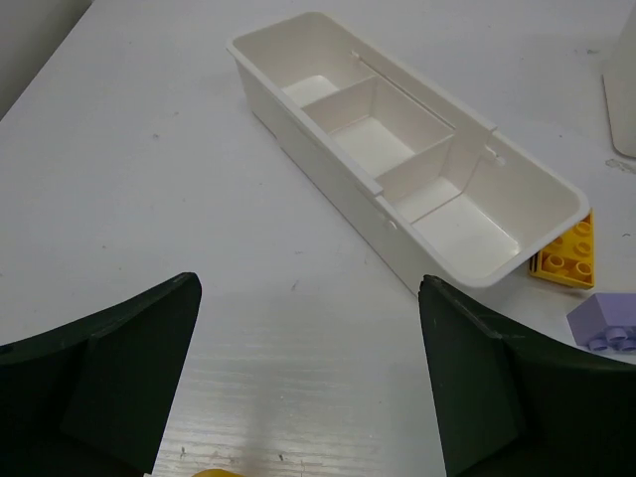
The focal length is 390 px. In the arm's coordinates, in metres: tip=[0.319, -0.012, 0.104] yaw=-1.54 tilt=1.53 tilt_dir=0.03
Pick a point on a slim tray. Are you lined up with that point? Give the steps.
Slim tray: pixel (397, 149)
Spot straight below the gripper: (308, 367)
Offset right in the image ≈ 0.068 m
Offset up in the image ≈ 0.176 m
Image right, in the arm's axes = (cos(yaw), sin(yaw)) = (cos(-1.54), sin(-1.54)) = (0.031, -1.000)
Image up, in the arm's axes = (-sin(yaw), cos(yaw)) = (1.000, 0.031)
Move = offset right × image right + offset up × image up = 0.068 × (0.031, -1.000) + 0.176 × (1.000, 0.031) = (0.178, -0.063) m
New position = tip + move = (0.319, -0.012) + (0.178, -0.063) = (0.497, -0.075) m
Length of the move = √(0.178² + (-0.063)²) = 0.189 m
Lined up (within 0.02 m)? 0.189 ≥ 0.02, so no
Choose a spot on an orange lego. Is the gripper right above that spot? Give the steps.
Orange lego: pixel (568, 253)
Spot straight below the gripper: (308, 367)
Offset right in the image ≈ 0.162 m
Offset up in the image ≈ 0.065 m
Image right, in the arm's axes = (cos(yaw), sin(yaw)) = (cos(-1.54), sin(-1.54)) = (0.031, -1.000)
Image up, in the arm's axes = (-sin(yaw), cos(yaw)) = (1.000, 0.031)
Move = offset right × image right + offset up × image up = 0.162 × (0.031, -1.000) + 0.065 × (1.000, 0.031) = (0.070, -0.160) m
New position = tip + move = (0.319, -0.012) + (0.070, -0.160) = (0.389, -0.172) m
Length of the move = √(0.070² + (-0.160)²) = 0.175 m
Lined up (within 0.02 m)? 0.175 ≥ 0.02, so no
